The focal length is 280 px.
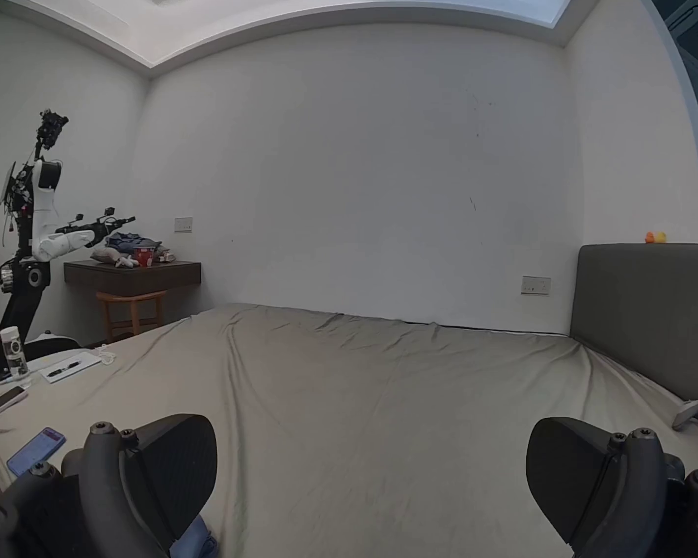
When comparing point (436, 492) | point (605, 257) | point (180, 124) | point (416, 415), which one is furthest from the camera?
point (180, 124)

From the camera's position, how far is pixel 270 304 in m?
1.585

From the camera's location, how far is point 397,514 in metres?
0.314

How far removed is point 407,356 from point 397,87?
1405mm

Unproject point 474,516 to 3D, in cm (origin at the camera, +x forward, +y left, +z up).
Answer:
(28.8, -18.0, -36.0)

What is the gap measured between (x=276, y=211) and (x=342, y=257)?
46.4cm

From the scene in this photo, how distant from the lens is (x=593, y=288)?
1.004 metres

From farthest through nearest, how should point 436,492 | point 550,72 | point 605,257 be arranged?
point 550,72 > point 605,257 > point 436,492

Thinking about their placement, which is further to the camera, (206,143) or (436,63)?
(206,143)

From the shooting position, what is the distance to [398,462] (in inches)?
17.06

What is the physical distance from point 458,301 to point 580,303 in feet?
2.236

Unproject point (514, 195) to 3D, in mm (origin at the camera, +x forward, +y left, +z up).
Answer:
(1250, -856, 443)

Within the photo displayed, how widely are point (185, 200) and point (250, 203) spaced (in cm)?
54.1

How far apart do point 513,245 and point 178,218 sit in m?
2.073

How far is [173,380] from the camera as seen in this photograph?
0.640 metres

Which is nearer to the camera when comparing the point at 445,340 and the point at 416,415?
the point at 416,415

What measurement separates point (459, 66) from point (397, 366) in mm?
1627

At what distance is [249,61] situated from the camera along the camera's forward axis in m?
1.474

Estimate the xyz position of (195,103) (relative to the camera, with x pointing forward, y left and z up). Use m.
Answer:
(1.582, 1.139, 1.261)

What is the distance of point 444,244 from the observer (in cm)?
135.6

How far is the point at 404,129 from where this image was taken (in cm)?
133.4

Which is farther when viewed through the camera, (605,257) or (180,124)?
(180,124)

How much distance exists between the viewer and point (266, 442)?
1.547 feet
